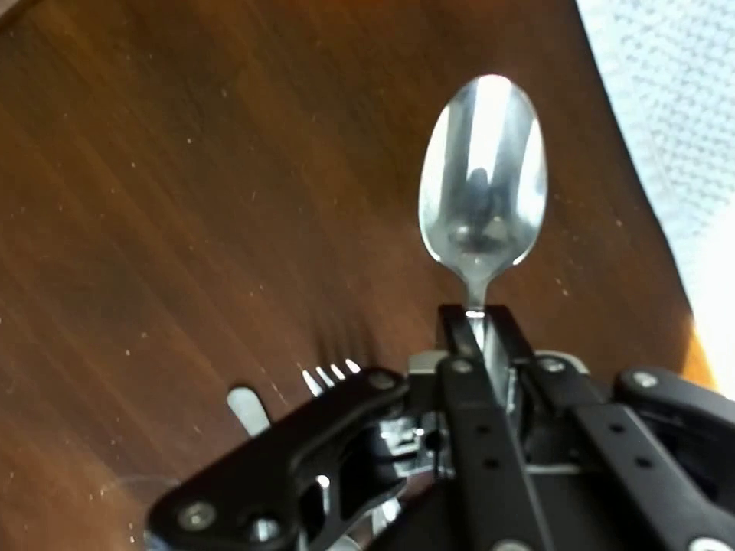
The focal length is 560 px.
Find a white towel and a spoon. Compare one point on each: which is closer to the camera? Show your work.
White towel: pixel (691, 115), depth ≈ 19.2 cm
Spoon: pixel (482, 175), depth ≈ 15.0 cm
Depths: 15.0 < 19.2
Closer: spoon
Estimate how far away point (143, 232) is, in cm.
22.3
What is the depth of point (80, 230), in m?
0.224
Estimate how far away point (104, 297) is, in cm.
23.6
